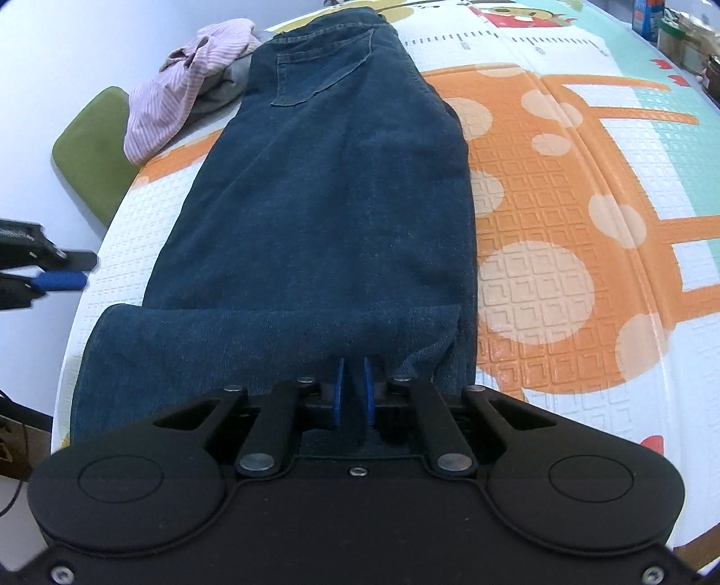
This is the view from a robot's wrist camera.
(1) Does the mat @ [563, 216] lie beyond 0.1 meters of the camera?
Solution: yes
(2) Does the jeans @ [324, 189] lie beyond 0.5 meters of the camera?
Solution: no
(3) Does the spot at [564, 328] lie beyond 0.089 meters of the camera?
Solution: yes
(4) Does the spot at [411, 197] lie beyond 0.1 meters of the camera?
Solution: yes
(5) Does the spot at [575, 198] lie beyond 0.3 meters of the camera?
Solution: no
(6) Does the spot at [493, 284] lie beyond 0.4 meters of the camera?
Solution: no
